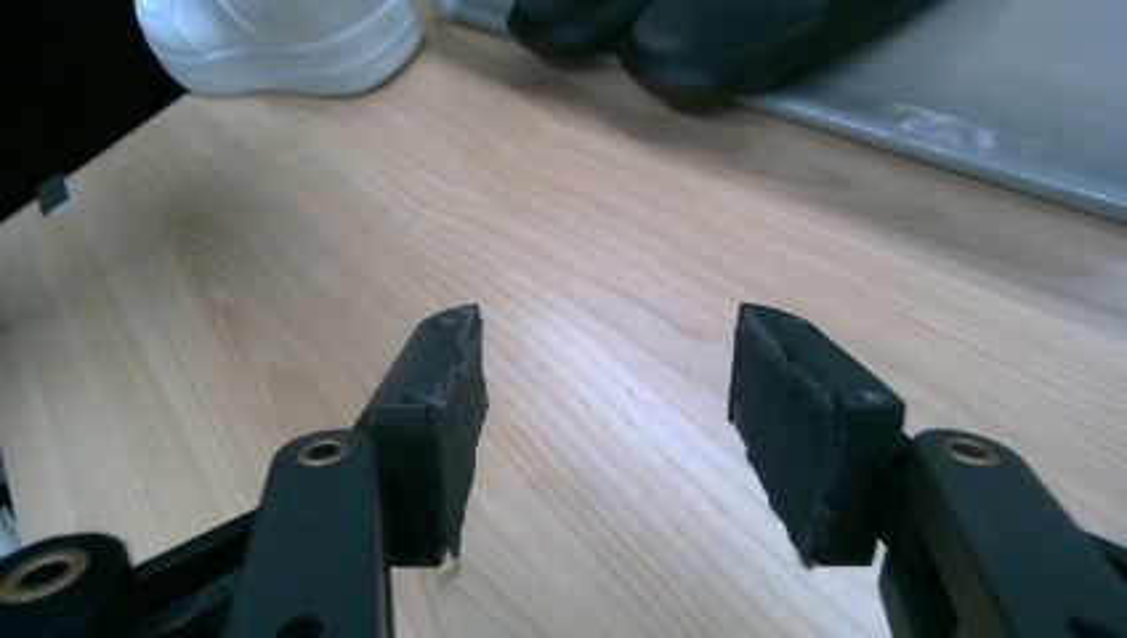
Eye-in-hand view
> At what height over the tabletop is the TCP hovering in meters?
about 0.095 m
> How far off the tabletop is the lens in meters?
about 0.191 m
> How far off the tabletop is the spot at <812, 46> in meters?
about 0.027 m
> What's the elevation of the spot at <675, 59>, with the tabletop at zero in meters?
about 0.036 m
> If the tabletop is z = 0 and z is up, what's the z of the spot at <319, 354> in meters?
about 0.000 m
